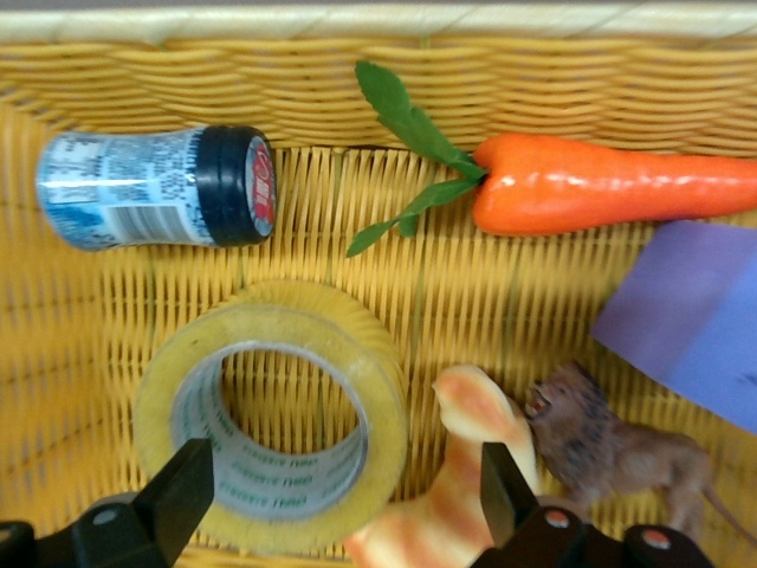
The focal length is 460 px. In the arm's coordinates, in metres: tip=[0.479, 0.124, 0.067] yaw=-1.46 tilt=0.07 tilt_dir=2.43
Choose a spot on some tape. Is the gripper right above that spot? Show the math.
Tape: at (282, 503)
Where the gripper would land: (356, 428)
Offset right in the image ≈ -0.035 m
Offset up in the image ≈ -0.043 m
Image right, in the arm's axes = (cos(yaw), sin(yaw)) = (cos(-1.46), sin(-1.46)) = (0.111, -0.994)
Image up, in the arm's axes = (-sin(yaw), cos(yaw)) = (0.994, 0.111)
Move = offset right × image right + offset up × image up = -0.035 × (0.111, -0.994) + (-0.043) × (0.994, 0.111) = (-0.047, 0.030) m
New position = tip + move = (0.479, 0.124) + (-0.047, 0.030) = (0.432, 0.154) m
Length of the move = √((-0.047)² + 0.030²) = 0.056 m
Lined up (within 0.02 m)? 0.056 ≥ 0.02, so no
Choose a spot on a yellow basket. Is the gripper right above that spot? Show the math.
Yellow basket: at (645, 77)
Where the gripper would land: (356, 428)
Offset right in the image ≈ 0.102 m
Offset up in the image ≈ 0.130 m
Image right, in the arm's axes = (cos(yaw), sin(yaw)) = (cos(-1.46), sin(-1.46)) = (0.111, -0.994)
Image up, in the arm's axes = (-sin(yaw), cos(yaw)) = (0.994, 0.111)
Move = offset right × image right + offset up × image up = 0.102 × (0.111, -0.994) + 0.130 × (0.994, 0.111) = (0.141, -0.087) m
New position = tip + move = (0.479, 0.124) + (0.141, -0.087) = (0.620, 0.037) m
Length of the move = √(0.141² + (-0.087)²) = 0.166 m
Lined up (within 0.02 m)? 0.166 ≥ 0.02, so no
